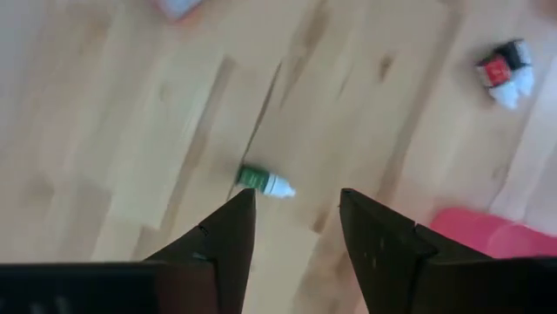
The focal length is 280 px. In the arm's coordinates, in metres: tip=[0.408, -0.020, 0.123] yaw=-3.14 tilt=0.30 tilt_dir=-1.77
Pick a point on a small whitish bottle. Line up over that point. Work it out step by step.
Small whitish bottle: pixel (256, 178)
Going straight down, the gripper lands at: (279, 168)
Error right in the picture ≈ -0.019 m
Error up in the picture ≈ -0.006 m
Picture right, in the arm's axes = (cos(yaw), sin(yaw)) = (cos(-3.14), sin(-3.14)) = (-1.000, -0.002)
Picture up, in the arm's axes = (-sin(yaw), cos(yaw)) = (0.002, -1.000)
Move = error right · picture right + error up · picture up = -0.019 · (-1.000, -0.002) + (-0.006) · (0.002, -1.000) = (0.019, 0.006) m
Goal = tip + move = (0.408, -0.020) + (0.019, 0.006) = (0.427, -0.014) m
Length of the move = √(0.019² + 0.006²) = 0.01992 m
Lined up already (within 0.02 m)? 0.01992 < 0.02, so yes
